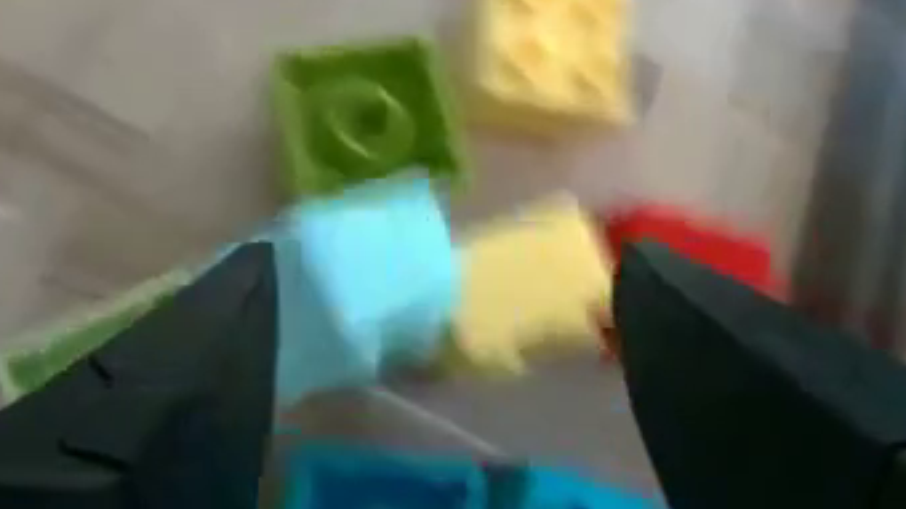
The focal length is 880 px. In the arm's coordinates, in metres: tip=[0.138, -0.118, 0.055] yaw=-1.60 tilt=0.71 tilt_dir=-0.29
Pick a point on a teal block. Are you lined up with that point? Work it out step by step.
Teal block: pixel (366, 257)
Spot straight below the gripper: (395, 328)
Offset right in the picture ≈ -0.005 m
Offset up in the picture ≈ 0.011 m
Picture right, in the arm's axes = (cos(yaw), sin(yaw)) = (cos(-1.60), sin(-1.60)) = (-0.029, -1.000)
Picture up, in the arm's axes = (-sin(yaw), cos(yaw)) = (1.000, -0.029)
Move = offset right * picture right + offset up * picture up = -0.005 * (-0.029, -1.000) + 0.011 * (1.000, -0.029) = (0.011, 0.005) m
Goal = tip + move = (0.138, -0.118) + (0.011, 0.005) = (0.149, -0.113) m
Distance to move = sqrt(0.011^2 + 0.005^2) = 0.012 m
Lined up (within 0.02 m)? 0.012 < 0.02, so yes
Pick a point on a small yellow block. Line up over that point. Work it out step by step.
Small yellow block: pixel (536, 267)
Spot straight below the gripper: (395, 328)
Offset right in the picture ≈ 0.030 m
Offset up in the picture ≈ 0.013 m
Picture right, in the arm's axes = (cos(yaw), sin(yaw)) = (cos(-1.60), sin(-1.60)) = (-0.029, -1.000)
Picture up, in the arm's axes = (-sin(yaw), cos(yaw)) = (1.000, -0.029)
Move = offset right * picture right + offset up * picture up = 0.030 * (-0.029, -1.000) + 0.013 * (1.000, -0.029) = (0.012, -0.030) m
Goal = tip + move = (0.138, -0.118) + (0.012, -0.030) = (0.150, -0.148) m
Distance to move = sqrt(0.012^2 + (-0.030)^2) = 0.032 m
Already lined up (within 0.02 m)? 0.032 >= 0.02, so no
